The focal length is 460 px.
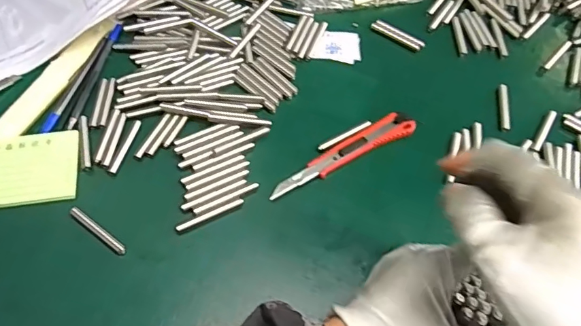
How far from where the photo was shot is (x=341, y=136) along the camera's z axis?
0.428 m

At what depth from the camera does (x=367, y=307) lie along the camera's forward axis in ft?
0.983

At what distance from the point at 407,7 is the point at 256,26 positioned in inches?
7.16

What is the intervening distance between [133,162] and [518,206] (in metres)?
0.313

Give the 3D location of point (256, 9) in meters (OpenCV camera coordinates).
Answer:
(-0.038, -0.173, 0.519)

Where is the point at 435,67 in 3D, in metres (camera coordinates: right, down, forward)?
(0.155, -0.102, 0.494)

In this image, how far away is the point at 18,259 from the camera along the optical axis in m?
0.362

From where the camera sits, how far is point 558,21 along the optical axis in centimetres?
54.3

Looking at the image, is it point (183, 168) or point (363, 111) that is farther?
point (363, 111)

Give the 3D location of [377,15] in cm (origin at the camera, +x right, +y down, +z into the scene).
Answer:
(10.0, -17.1, 53.3)

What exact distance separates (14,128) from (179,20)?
0.196m

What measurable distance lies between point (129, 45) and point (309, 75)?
0.190 metres

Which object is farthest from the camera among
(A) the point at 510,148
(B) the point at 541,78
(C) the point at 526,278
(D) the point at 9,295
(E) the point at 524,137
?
(B) the point at 541,78

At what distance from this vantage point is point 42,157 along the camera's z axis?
40.4cm

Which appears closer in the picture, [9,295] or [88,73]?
[9,295]

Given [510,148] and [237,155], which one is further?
[237,155]

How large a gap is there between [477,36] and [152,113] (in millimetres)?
362

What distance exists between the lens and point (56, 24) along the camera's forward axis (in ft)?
1.570

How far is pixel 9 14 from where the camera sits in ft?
1.647

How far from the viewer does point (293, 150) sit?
0.422 m

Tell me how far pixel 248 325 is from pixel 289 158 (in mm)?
163

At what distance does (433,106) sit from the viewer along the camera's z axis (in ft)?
1.531

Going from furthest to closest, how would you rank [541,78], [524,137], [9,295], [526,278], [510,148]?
1. [541,78]
2. [524,137]
3. [9,295]
4. [510,148]
5. [526,278]
